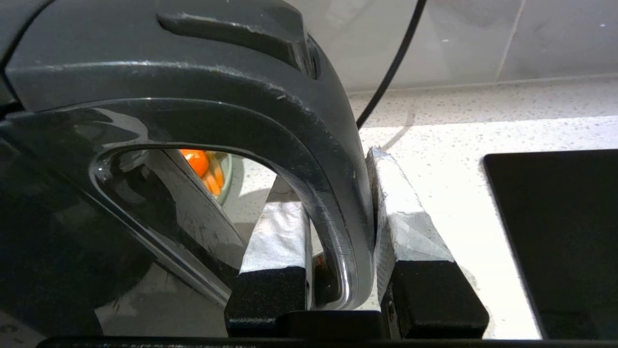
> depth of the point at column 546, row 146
34.4 cm
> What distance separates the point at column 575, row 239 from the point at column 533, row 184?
6.5 cm
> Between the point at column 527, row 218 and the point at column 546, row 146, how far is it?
10.2 cm
